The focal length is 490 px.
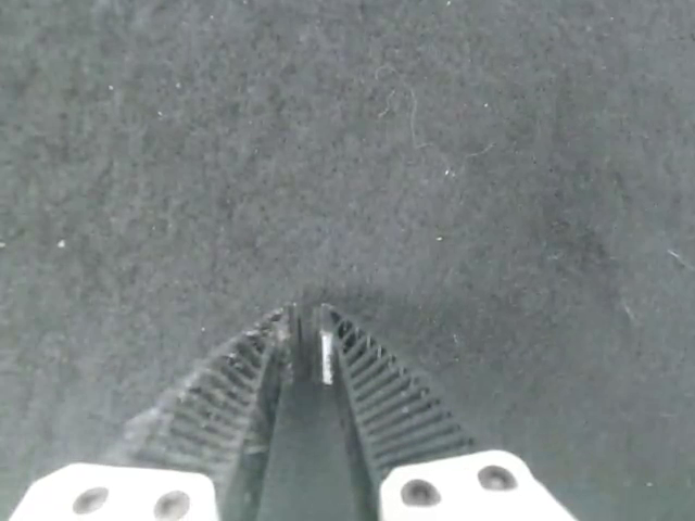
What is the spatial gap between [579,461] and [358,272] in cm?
9.3

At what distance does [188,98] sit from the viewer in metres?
0.135

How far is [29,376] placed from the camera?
0.131m

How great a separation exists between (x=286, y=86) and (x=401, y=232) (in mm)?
53

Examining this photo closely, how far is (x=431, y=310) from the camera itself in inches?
5.84

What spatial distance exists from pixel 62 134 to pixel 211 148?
3.9 cm

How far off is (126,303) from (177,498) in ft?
0.234

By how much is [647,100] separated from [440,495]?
0.494 feet

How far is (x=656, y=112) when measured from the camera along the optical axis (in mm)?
164

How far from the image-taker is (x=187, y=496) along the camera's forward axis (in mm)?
75

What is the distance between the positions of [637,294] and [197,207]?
0.139 meters

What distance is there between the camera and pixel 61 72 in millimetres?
133

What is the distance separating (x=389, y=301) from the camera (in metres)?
0.144

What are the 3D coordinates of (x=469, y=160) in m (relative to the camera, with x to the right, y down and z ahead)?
(0.039, -0.029, 0.149)

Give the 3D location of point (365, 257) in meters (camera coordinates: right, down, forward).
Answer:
(0.007, 0.001, 0.144)

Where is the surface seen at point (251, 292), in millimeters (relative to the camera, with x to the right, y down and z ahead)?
(-26, 11, 139)

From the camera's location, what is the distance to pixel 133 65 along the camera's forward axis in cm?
13.4

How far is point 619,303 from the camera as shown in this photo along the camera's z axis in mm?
157
